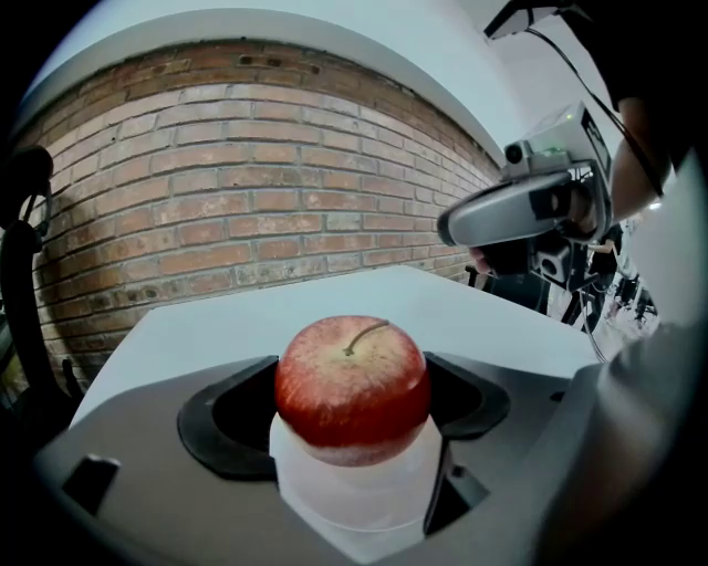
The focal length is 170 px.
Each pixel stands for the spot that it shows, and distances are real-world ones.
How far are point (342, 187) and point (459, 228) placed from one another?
0.41 metres

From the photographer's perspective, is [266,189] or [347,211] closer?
[266,189]

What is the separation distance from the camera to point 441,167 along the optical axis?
597mm

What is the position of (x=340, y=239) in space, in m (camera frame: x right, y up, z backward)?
(-0.038, 0.118, -0.464)

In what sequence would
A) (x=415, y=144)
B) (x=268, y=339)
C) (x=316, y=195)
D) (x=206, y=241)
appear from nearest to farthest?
(x=268, y=339)
(x=206, y=241)
(x=316, y=195)
(x=415, y=144)

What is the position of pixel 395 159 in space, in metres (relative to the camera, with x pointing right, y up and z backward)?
(0.139, 0.404, -0.476)

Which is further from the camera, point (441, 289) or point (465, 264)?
point (465, 264)

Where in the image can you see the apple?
[352,380]

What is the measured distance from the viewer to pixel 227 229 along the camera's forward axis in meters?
0.31

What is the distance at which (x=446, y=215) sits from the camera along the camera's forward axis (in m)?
0.10

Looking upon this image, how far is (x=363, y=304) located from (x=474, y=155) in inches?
43.42

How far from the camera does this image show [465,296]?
351 millimetres

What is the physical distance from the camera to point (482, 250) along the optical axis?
12.4 centimetres

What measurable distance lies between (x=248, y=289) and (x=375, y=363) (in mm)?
402

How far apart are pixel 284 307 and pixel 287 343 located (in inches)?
4.15

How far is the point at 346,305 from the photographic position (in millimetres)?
329

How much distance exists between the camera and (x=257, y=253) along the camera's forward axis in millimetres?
363

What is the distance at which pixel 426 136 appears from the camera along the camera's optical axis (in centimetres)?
50.9
